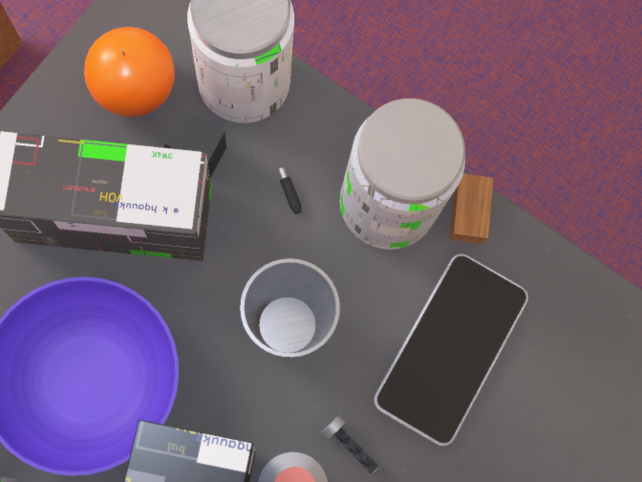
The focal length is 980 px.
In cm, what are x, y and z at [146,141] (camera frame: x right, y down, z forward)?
(-15.9, -9.1, 89.4)

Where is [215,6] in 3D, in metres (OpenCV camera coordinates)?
(-0.082, -0.183, 0.766)

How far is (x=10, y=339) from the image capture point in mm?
819

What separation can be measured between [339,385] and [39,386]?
255mm

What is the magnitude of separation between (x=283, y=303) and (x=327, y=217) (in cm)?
8.9

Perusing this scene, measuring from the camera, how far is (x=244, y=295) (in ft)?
2.532

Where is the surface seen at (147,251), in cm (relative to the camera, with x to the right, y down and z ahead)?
(-15.0, 0.9, 85.0)

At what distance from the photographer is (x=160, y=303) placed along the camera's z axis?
859mm

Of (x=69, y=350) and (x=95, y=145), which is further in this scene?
(x=69, y=350)

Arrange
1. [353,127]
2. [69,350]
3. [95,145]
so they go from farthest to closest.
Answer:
[353,127], [69,350], [95,145]

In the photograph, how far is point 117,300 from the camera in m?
0.833

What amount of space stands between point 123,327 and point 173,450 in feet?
0.816

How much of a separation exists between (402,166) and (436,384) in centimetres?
21.2

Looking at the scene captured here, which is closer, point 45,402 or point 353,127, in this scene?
point 45,402

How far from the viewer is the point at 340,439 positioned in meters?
0.825

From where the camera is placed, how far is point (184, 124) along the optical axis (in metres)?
0.854

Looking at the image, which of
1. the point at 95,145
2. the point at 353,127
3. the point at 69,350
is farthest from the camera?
the point at 353,127

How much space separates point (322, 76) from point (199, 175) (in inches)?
7.57

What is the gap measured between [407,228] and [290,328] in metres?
0.140

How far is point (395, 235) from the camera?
828 mm

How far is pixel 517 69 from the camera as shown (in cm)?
165.6

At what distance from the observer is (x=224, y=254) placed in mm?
872
